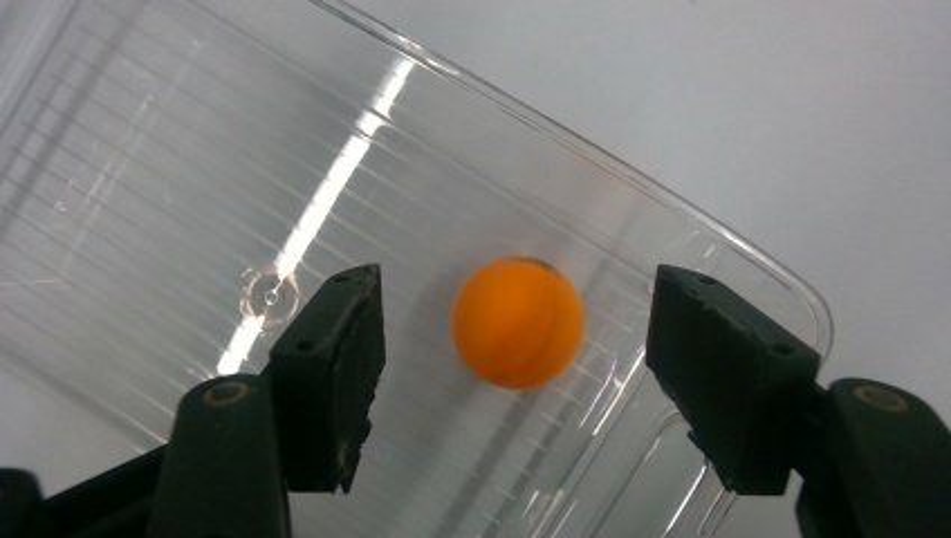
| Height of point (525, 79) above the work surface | 0 centimetres |
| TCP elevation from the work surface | 7 centimetres |
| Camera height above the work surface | 18 centimetres |
